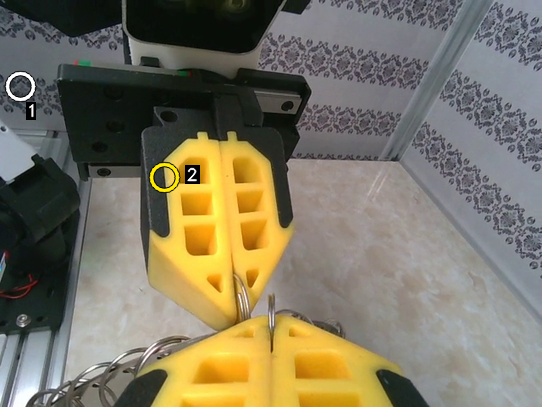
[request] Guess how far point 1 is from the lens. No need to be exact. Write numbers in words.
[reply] fifty-six centimetres
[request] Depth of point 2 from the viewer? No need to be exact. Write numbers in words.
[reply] eleven centimetres
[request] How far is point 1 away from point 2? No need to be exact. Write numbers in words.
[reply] sixty-three centimetres
